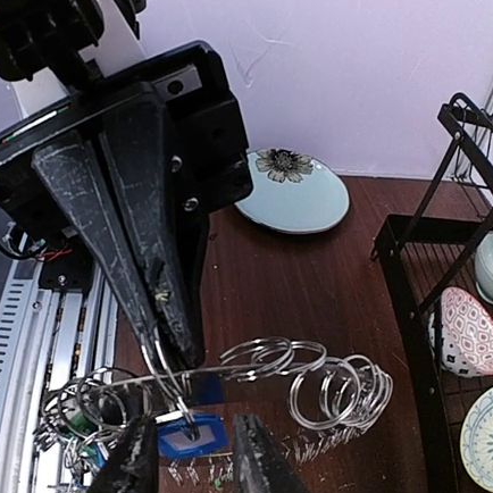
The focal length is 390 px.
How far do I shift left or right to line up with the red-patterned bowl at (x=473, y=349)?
Right by 0.324 m.
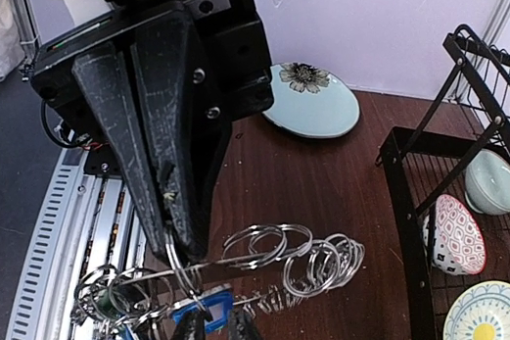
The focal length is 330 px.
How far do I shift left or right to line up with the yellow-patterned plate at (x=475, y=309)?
Right by 0.338 m.
